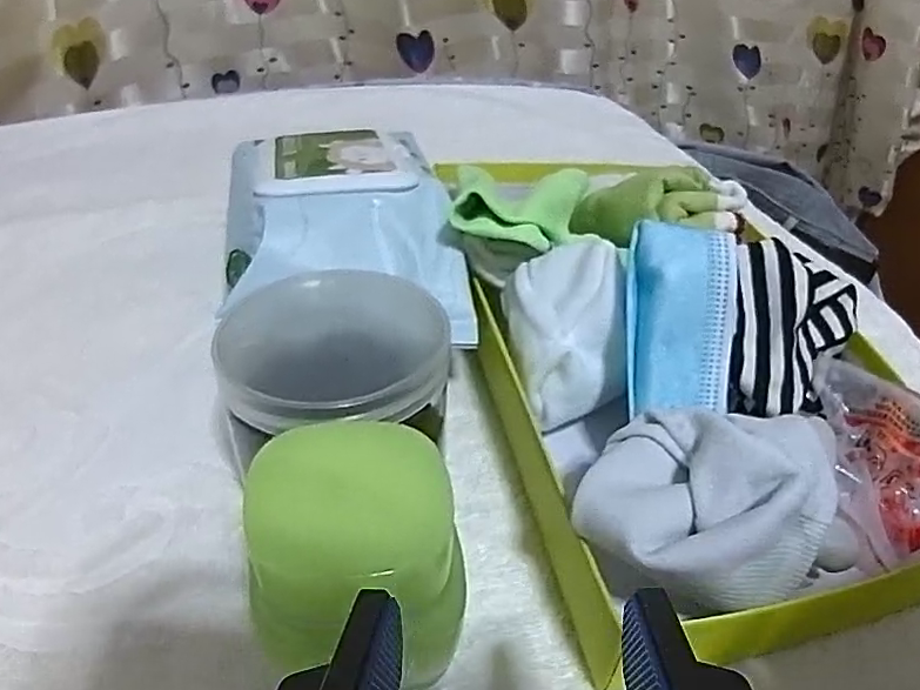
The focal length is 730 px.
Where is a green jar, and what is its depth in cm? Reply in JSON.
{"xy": [348, 506], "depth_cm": 15.4}
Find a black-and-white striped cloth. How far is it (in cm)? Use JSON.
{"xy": [792, 305], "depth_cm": 24.3}
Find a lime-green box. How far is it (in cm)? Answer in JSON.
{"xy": [720, 638], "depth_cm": 17.9}
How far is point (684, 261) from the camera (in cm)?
21.8
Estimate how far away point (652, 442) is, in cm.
19.4
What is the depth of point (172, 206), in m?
0.380
